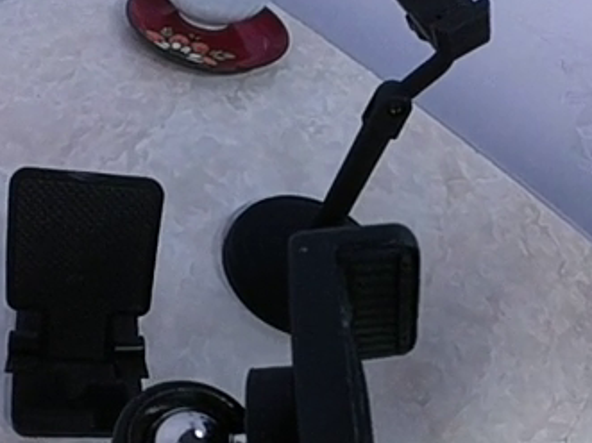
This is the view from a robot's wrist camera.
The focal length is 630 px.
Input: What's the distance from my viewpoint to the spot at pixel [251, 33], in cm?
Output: Approx. 59.3 centimetres
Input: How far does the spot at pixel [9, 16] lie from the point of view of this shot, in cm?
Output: Approx. 52.0 centimetres
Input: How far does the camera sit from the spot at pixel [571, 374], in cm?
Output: Approx. 43.9 centimetres
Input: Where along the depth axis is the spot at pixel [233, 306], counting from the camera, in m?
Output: Approx. 0.389 metres
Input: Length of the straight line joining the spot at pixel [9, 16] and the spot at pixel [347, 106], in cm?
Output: Approx. 32.8 centimetres
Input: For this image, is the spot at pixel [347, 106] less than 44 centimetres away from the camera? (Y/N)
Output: N
